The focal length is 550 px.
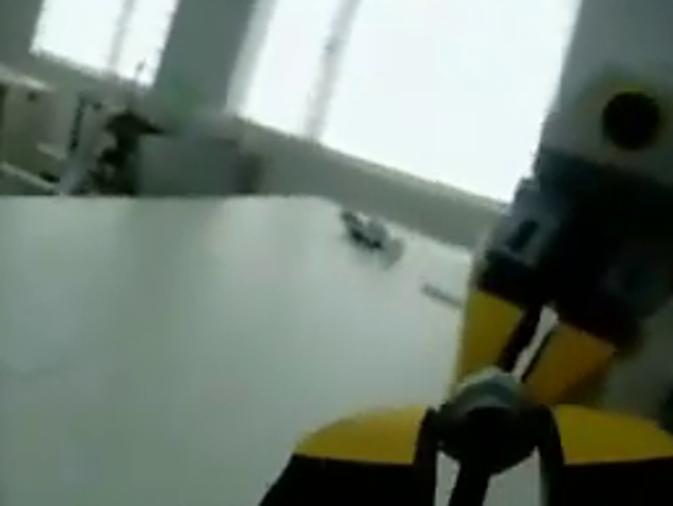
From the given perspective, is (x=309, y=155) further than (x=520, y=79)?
Yes

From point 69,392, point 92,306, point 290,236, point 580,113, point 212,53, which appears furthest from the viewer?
point 212,53

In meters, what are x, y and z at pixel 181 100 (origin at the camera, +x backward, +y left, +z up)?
(-3.070, 0.939, 0.839)

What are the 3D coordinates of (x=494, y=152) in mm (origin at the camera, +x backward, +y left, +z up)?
(-2364, -701, 447)

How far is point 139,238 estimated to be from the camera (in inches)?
45.02

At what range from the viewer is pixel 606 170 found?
207 mm

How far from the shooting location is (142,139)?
1.505m

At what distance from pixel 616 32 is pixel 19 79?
330.5 centimetres

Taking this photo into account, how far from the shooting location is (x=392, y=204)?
2.605 meters

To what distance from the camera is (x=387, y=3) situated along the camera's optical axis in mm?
2485

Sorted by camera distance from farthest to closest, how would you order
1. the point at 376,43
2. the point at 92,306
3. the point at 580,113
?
the point at 376,43
the point at 92,306
the point at 580,113

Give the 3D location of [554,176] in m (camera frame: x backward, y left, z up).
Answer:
(-0.225, -0.094, 0.033)

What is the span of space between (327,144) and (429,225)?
65.1 centimetres

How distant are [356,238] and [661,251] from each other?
1.560m

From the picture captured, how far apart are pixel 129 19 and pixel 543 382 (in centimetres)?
371.6

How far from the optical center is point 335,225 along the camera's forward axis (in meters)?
1.880

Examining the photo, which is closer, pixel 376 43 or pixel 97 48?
pixel 376 43

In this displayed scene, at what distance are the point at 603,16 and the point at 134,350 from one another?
7.266 ft

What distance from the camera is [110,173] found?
9.837 ft

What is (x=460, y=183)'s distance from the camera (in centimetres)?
245.9

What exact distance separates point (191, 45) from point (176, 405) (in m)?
2.822

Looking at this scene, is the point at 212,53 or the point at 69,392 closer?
the point at 69,392

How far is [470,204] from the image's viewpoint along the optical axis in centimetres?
242.1
